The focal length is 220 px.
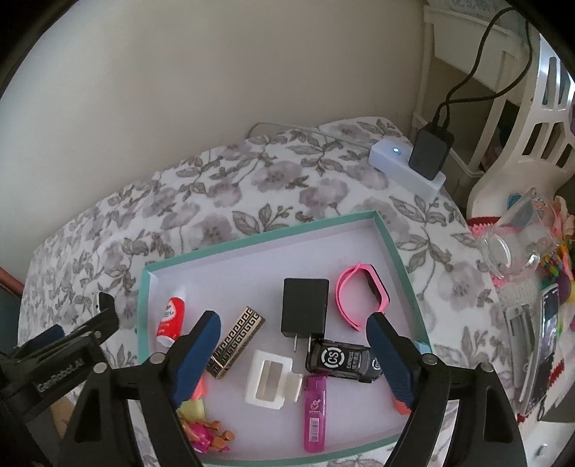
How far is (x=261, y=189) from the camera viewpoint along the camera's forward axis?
0.309 metres

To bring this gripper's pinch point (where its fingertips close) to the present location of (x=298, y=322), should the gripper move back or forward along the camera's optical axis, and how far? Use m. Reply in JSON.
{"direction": "forward", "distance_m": 0.060}

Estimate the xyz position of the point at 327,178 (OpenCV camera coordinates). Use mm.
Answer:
(51, -106, 302)

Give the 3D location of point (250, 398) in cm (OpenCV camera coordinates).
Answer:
(-3.5, 12.4, 15.8)

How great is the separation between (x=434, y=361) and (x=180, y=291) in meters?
0.262

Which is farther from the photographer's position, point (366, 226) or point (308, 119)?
point (308, 119)

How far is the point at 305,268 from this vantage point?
0.242 meters

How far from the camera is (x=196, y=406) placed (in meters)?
0.169

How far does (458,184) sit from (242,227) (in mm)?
389

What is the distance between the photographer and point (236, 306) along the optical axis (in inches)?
9.13

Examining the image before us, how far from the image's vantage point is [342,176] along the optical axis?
0.301 m

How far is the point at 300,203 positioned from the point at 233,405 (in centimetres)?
25.5

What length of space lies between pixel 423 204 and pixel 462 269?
105mm

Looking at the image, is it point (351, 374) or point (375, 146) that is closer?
point (351, 374)

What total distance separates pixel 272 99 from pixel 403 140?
0.257 m

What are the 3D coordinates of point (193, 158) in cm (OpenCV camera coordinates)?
(-19.2, -18.6, 37.7)

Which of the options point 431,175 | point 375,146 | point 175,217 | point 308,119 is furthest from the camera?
point 308,119

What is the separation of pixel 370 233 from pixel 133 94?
480 millimetres

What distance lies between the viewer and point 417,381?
0.059 meters

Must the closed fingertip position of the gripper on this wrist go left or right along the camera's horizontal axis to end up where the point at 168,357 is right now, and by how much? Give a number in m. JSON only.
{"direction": "left", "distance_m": 0.048}

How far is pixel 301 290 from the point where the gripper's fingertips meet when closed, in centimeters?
7.3

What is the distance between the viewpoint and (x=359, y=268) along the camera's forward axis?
0.711 feet

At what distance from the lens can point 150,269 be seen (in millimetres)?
242

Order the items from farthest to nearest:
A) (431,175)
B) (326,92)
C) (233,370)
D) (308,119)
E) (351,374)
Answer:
(308,119)
(326,92)
(431,175)
(233,370)
(351,374)

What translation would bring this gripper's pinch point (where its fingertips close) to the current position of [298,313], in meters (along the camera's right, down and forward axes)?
(0.005, 0.017, 0.064)

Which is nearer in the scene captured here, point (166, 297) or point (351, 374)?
point (351, 374)

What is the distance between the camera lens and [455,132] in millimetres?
303
